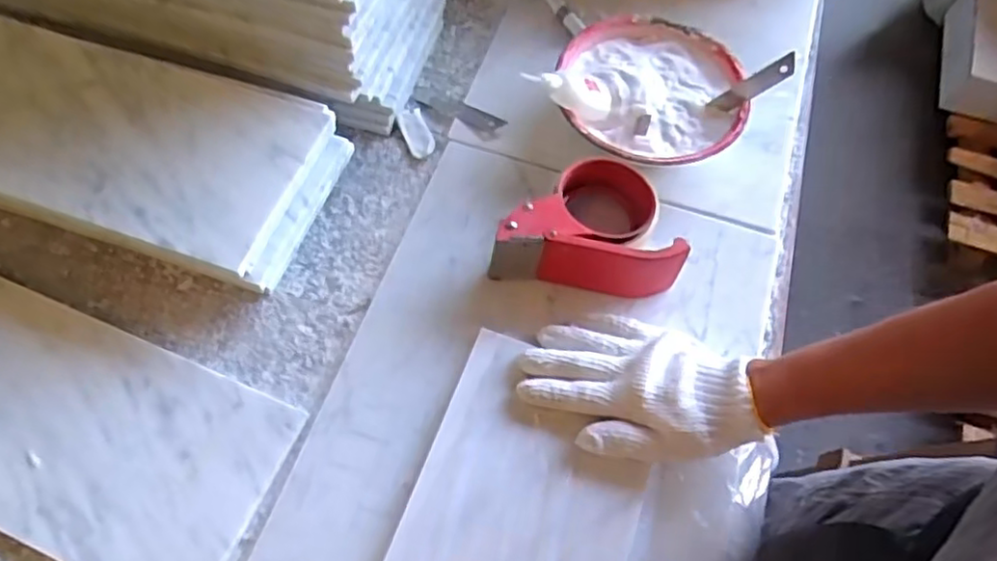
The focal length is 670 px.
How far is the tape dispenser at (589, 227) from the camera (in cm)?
54.4
